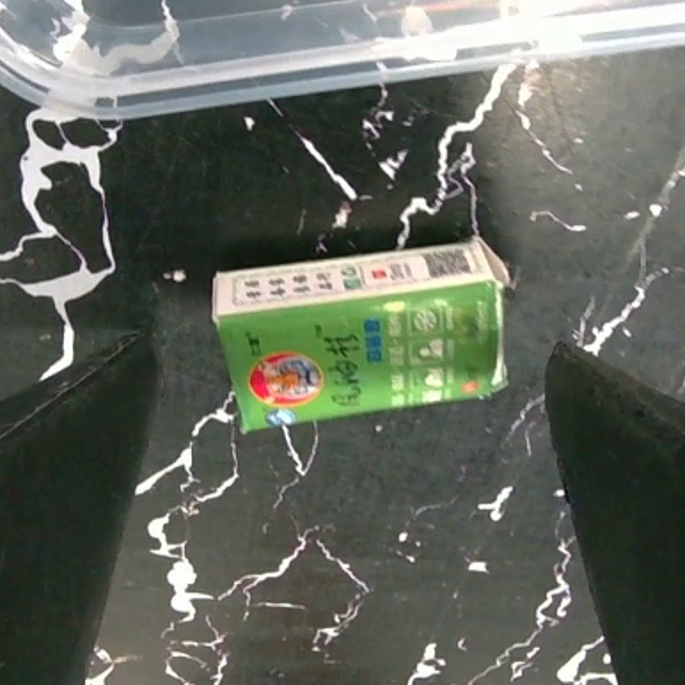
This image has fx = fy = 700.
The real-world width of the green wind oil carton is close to 33 millimetres.
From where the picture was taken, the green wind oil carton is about 137 millimetres away.
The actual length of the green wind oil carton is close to 55 millimetres.
